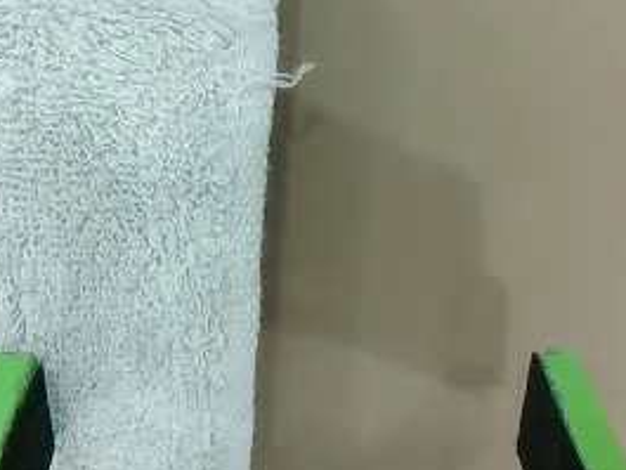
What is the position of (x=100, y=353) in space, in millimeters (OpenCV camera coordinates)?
(-39, 22, 155)

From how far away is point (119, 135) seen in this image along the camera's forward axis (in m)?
0.140

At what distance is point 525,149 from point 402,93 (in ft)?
0.082

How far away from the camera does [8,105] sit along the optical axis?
13.9 cm

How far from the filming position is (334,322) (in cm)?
16.0

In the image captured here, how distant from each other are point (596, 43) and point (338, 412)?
0.085 metres

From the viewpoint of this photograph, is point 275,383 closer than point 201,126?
No

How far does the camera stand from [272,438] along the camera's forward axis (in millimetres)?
169

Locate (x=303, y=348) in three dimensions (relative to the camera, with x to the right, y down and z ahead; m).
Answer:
(-0.002, 0.021, 0.162)

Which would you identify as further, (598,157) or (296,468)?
(296,468)

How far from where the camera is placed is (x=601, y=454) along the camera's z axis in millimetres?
113

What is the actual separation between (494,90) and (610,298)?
0.161 ft

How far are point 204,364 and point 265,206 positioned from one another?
3.2 cm

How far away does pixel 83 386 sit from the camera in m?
0.158

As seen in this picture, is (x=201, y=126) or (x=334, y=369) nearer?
(x=201, y=126)

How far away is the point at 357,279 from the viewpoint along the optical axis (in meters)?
0.157

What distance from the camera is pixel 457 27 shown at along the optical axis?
0.141m

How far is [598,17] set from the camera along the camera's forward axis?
0.464 feet

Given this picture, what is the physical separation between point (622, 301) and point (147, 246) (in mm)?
91

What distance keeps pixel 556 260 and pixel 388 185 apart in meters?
0.036

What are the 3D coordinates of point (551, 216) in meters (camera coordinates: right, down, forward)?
(0.044, -0.003, 0.154)
